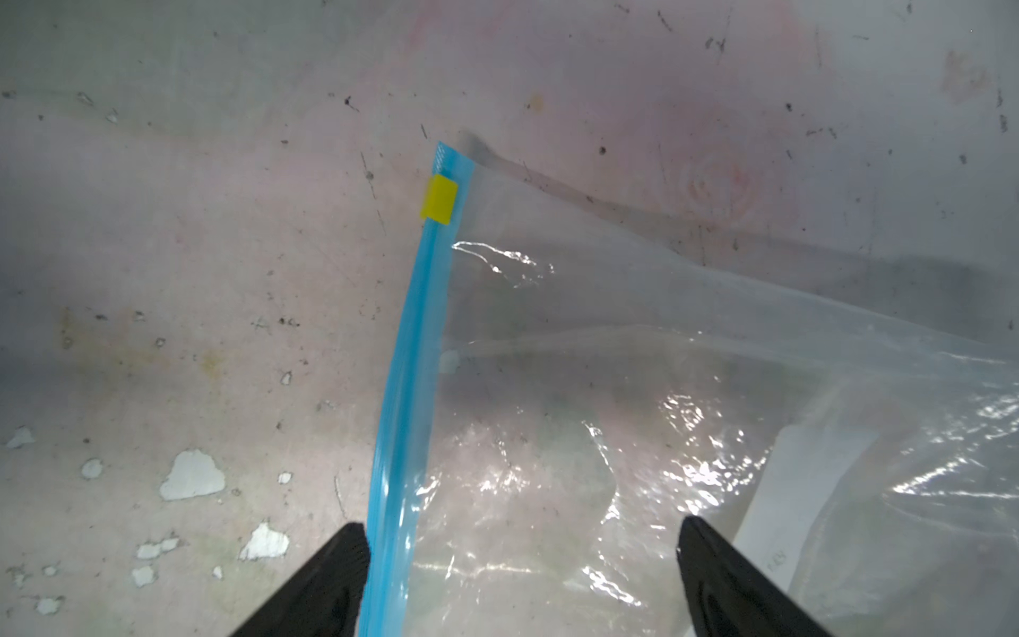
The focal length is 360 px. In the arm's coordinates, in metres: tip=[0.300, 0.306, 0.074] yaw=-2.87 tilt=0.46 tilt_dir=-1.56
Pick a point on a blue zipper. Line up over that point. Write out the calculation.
Blue zipper: pixel (408, 403)
Spot straight below the gripper: (496, 457)
Offset right in the picture ≈ -0.035 m
Offset up in the picture ≈ 0.022 m
Picture right, in the arm's axes = (cos(yaw), sin(yaw)) = (cos(-2.87), sin(-2.87)) = (-0.963, -0.268)
Picture up, in the arm's axes = (-sin(yaw), cos(yaw)) = (0.268, -0.963)
Move = offset right × picture right + offset up × picture up = -0.035 × (-0.963, -0.268) + 0.022 × (0.268, -0.963) = (0.040, -0.012) m
Goal = tip + move = (0.300, 0.306) + (0.040, -0.012) = (0.340, 0.294) m
Length of the move = √(0.040² + (-0.012)²) = 0.042 m
Lined up to begin with (within 0.02 m)? 0.042 ≥ 0.02, so no
